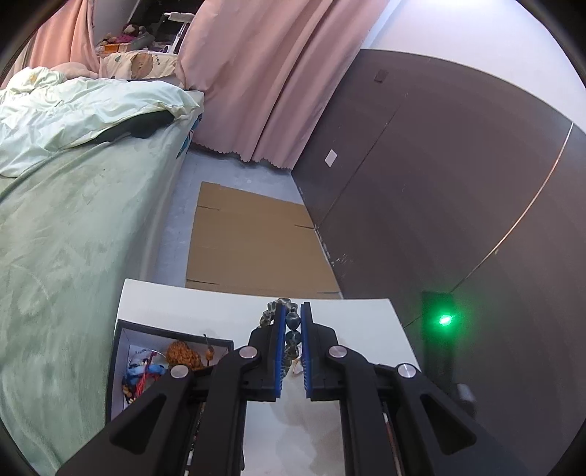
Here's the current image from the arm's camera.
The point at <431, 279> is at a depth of 26 inches.
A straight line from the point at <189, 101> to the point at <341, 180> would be 35 inches long.
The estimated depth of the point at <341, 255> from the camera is 44 inches.
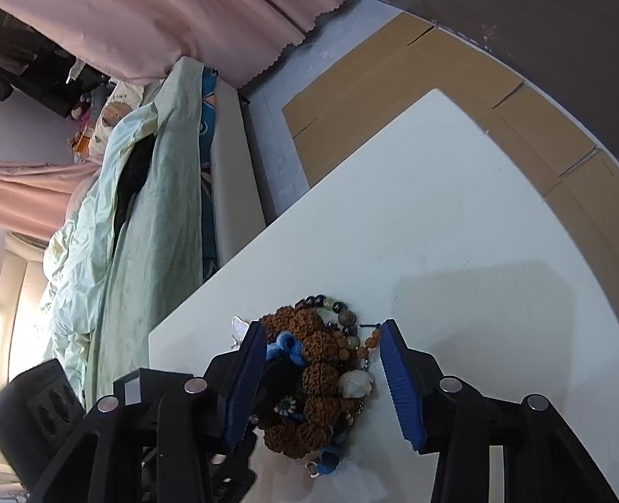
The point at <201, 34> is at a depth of 44 inches.
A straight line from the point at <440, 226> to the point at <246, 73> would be 62 inches long.
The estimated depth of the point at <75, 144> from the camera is 69 inches.
